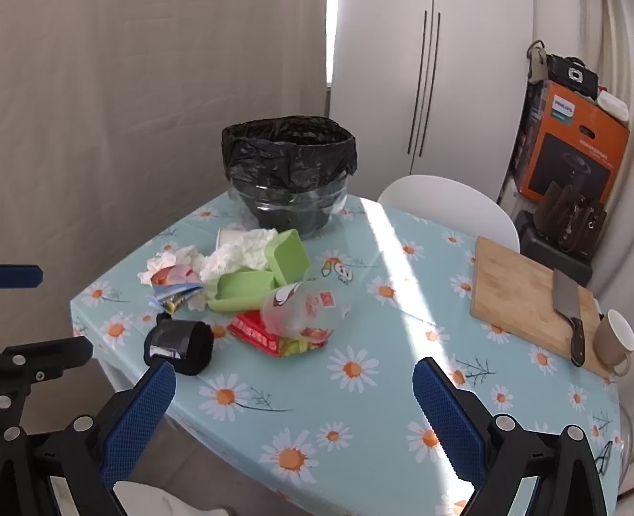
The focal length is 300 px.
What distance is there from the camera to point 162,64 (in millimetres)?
566

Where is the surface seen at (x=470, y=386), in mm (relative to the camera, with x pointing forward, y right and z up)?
(329, 211, -166)

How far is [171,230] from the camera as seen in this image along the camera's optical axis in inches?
21.74

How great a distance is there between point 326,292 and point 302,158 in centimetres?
21.2

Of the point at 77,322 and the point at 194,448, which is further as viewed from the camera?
the point at 194,448

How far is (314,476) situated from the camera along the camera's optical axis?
0.778ft

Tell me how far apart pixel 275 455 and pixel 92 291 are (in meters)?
0.41

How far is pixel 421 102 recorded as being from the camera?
125.9 cm

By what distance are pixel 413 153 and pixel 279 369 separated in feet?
4.63

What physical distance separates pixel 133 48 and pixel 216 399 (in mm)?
763

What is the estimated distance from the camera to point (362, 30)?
1160 millimetres

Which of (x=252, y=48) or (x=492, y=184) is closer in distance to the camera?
(x=252, y=48)

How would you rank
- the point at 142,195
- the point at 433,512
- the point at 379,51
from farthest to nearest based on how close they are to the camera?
the point at 379,51
the point at 142,195
the point at 433,512

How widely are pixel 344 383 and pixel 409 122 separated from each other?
1.40 m

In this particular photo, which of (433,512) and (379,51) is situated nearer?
(433,512)

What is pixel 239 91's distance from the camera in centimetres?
86.7

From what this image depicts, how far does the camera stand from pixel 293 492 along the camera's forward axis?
23.4 cm

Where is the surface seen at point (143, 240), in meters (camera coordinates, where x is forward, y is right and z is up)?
(0.736, -0.492, 0.059)

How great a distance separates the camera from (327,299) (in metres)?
0.34

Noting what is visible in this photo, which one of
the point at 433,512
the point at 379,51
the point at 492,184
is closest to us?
the point at 433,512

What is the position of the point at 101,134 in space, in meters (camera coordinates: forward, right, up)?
(0.500, -0.482, 0.296)

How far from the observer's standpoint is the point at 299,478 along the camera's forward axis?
235mm

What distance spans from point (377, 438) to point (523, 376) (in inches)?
10.04
